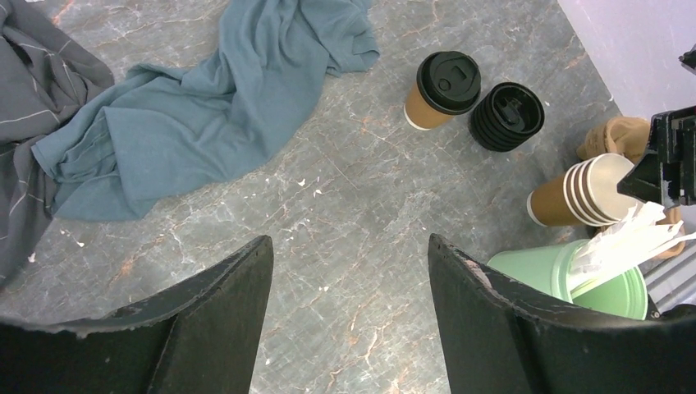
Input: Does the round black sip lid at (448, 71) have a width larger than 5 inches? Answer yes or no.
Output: No
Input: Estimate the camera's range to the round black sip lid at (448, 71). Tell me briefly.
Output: Around 17.8 inches.
